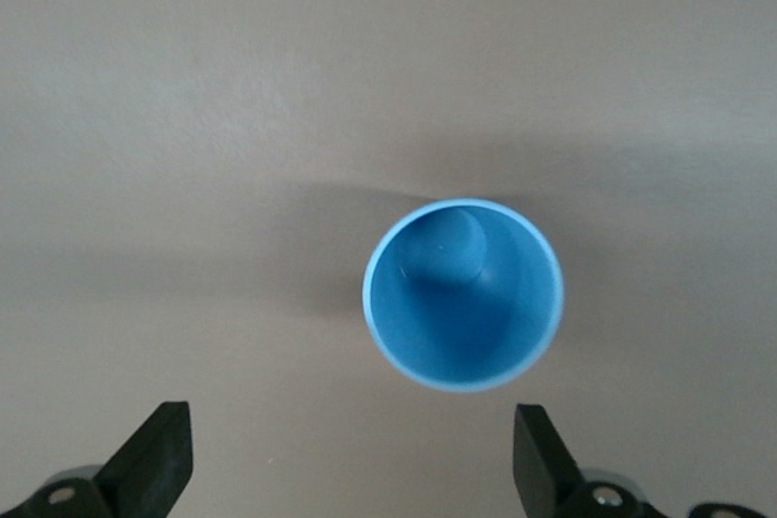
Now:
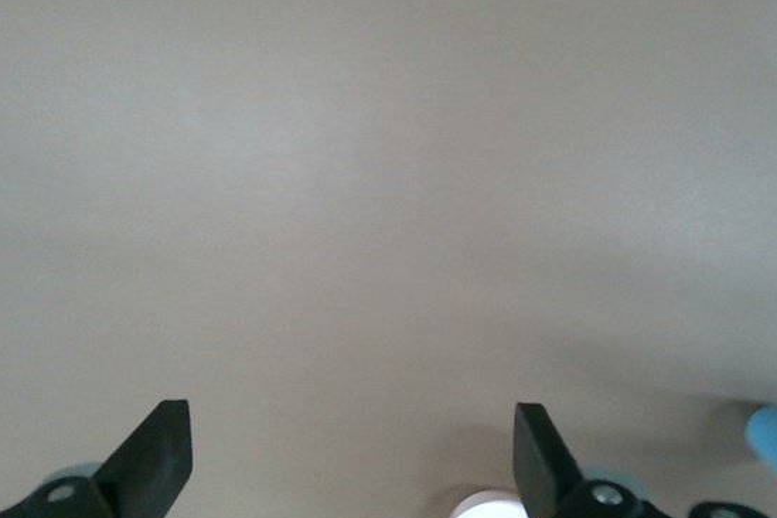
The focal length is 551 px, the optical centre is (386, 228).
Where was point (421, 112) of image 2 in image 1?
[493, 63]
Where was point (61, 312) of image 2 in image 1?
out of view
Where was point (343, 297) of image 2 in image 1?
[382, 397]
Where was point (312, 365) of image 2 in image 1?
[341, 506]
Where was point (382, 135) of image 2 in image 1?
[426, 111]
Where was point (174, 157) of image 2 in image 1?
[53, 187]
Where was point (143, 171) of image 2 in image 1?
[1, 218]
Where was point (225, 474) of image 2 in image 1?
out of view
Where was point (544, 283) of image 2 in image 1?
[719, 340]
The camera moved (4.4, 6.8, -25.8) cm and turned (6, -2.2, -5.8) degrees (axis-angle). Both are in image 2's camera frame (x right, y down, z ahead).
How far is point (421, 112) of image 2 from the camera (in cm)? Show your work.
Same point in image 1: (493, 63)
Lens distortion: small
Corrected for the turn = (493, 63) rotated by (-6, 2.2, 5.8) degrees = (525, 135)
Parallax in x = 525 − 421 = 104 px
Pixels from centre = 525 − 386 = 139 px
Depth = (focal length × move right − pixels from centre × move ahead) / parallax = (551 × 4.4 − 139 × (-25.8)) / 104 = (2424.4 − (-3586.2)) / 104 = 6010.6 / 104 = 57.8 cm
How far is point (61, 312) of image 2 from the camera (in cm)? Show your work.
Same point in image 1: out of view, so can't triangulate
Depth ≈ 61.0 cm
